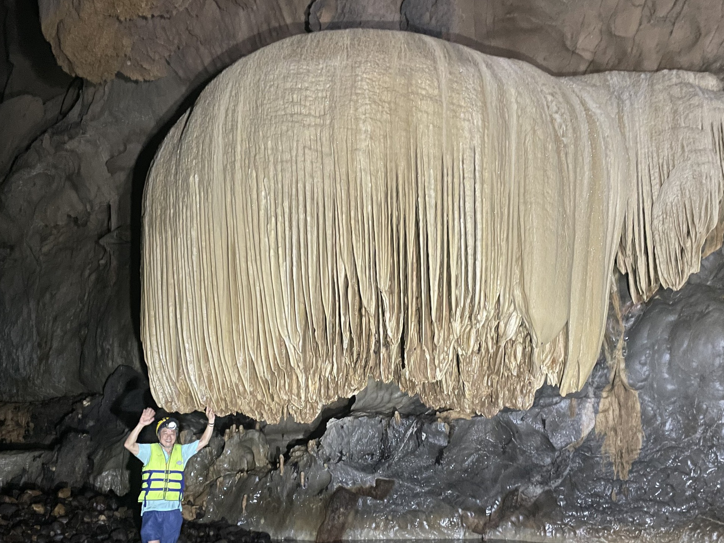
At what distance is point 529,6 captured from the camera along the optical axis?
15.0ft

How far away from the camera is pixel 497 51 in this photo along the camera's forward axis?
190 inches

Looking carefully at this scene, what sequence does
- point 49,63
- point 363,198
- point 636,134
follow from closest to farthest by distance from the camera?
point 363,198 < point 636,134 < point 49,63

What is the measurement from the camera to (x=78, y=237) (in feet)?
25.8

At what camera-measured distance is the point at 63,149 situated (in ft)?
22.7

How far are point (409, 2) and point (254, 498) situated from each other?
438 centimetres

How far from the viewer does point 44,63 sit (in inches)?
331

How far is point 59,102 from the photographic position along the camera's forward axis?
779cm

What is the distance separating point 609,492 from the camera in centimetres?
576

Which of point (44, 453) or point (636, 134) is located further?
point (44, 453)

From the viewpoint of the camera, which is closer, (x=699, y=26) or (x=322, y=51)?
(x=322, y=51)

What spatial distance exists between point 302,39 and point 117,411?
4.83 meters

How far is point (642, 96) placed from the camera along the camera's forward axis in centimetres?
422

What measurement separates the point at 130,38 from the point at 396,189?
336cm

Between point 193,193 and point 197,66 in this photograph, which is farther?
point 197,66

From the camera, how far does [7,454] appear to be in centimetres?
651

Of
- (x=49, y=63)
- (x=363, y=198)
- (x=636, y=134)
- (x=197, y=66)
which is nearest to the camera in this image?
(x=363, y=198)

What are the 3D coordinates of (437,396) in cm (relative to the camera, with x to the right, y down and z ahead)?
(58, 95, 512)

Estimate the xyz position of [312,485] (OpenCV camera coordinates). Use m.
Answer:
(-0.46, 1.98, 6.12)

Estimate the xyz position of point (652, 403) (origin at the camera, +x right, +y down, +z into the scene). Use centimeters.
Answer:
(242, 110, 562)

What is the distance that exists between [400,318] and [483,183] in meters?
0.80

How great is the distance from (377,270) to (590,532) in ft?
12.8

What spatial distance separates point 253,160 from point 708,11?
123 inches
